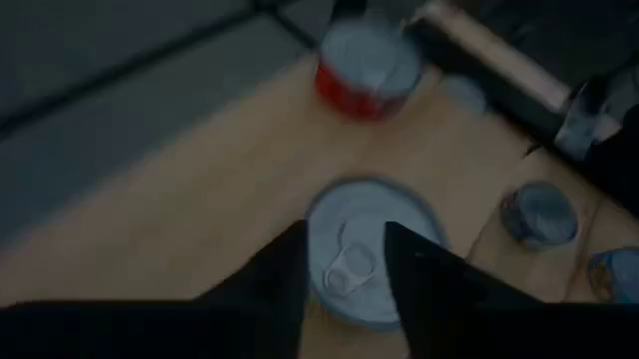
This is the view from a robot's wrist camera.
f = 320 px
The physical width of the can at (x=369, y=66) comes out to 8 cm.
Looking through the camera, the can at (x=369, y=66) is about 24 cm away.
